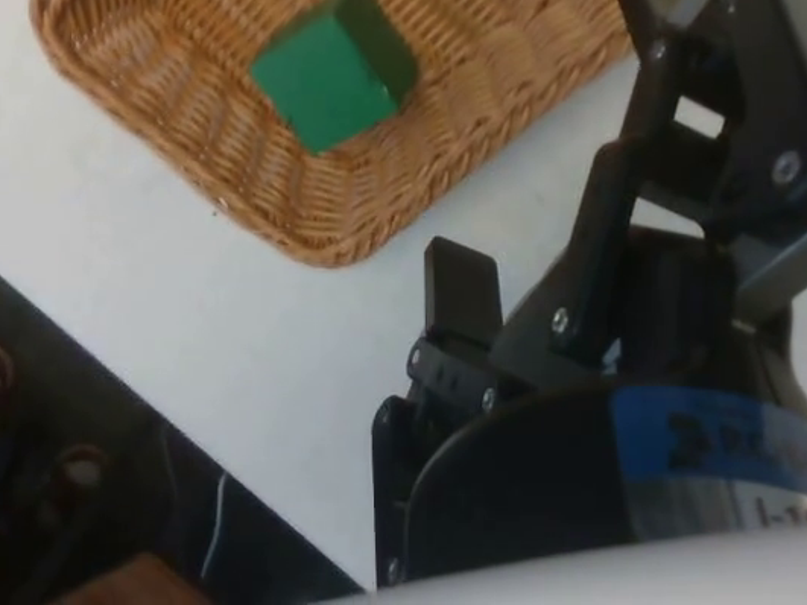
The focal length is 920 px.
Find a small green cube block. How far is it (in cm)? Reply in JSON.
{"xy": [339, 72], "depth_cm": 39.4}
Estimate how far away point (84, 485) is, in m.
1.820
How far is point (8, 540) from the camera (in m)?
1.806
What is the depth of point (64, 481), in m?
1.816
